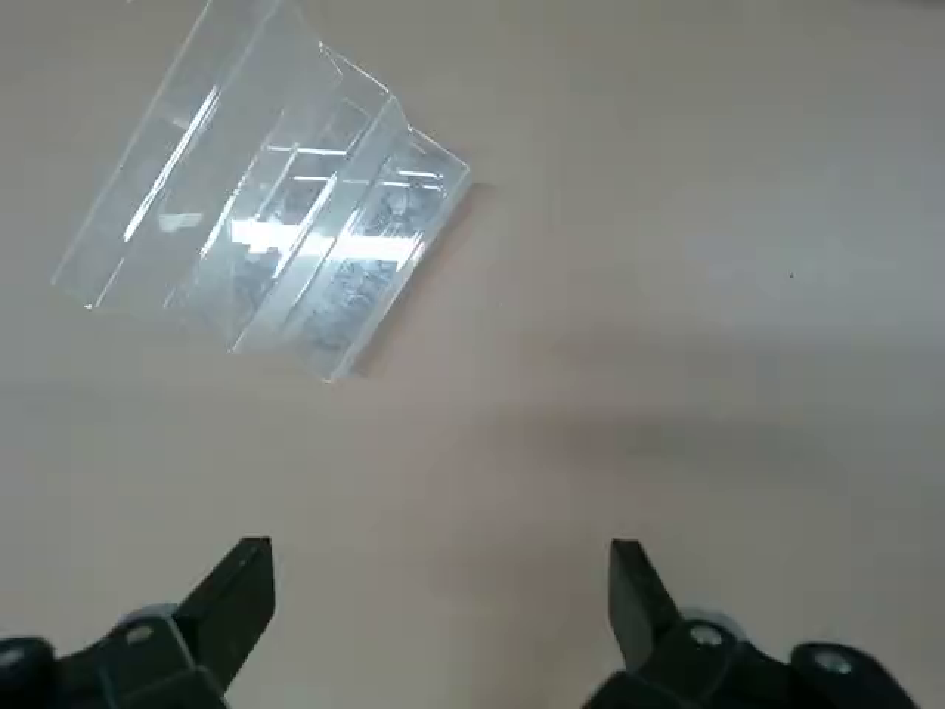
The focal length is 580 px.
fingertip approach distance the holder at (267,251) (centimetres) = 32.3
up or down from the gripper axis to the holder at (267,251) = up
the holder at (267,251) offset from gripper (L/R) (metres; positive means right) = -0.166
